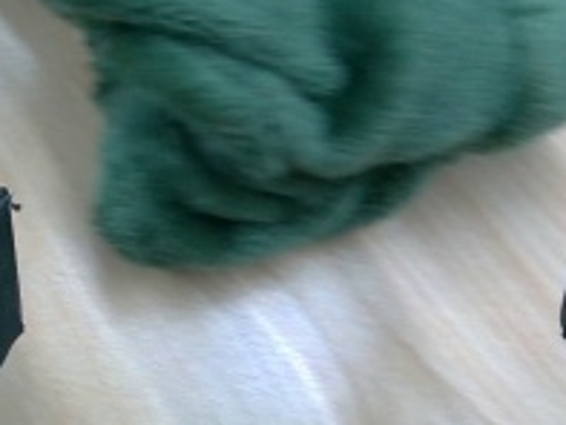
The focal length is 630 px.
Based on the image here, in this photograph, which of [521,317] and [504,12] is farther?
[521,317]

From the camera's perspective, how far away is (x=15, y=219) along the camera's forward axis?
133 mm

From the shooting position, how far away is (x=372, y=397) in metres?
0.13

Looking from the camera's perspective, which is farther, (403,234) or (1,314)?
(403,234)

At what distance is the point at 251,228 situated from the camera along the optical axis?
116mm

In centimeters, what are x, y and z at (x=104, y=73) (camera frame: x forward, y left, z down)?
(12.0, 3.5, -2.8)

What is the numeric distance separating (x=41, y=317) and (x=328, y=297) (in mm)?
61

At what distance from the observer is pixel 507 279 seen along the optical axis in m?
0.15

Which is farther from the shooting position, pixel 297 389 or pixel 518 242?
pixel 518 242

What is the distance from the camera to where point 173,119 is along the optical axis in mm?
107

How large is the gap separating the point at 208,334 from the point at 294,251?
0.03 m

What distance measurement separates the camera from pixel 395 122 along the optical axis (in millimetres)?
106

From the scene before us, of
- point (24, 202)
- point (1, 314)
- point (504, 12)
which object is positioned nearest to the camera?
point (1, 314)

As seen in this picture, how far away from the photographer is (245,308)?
0.444ft

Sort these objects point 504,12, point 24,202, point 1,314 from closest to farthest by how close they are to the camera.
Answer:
point 1,314
point 504,12
point 24,202

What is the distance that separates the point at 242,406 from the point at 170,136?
0.188 feet

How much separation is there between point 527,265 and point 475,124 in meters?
0.05

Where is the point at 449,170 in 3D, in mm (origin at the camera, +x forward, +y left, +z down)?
(156, -40, -10)

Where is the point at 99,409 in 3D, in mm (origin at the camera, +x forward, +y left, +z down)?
(124, 37, 39)

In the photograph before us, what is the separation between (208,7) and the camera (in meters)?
0.09

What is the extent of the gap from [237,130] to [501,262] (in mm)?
80

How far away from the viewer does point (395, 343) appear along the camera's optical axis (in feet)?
0.45
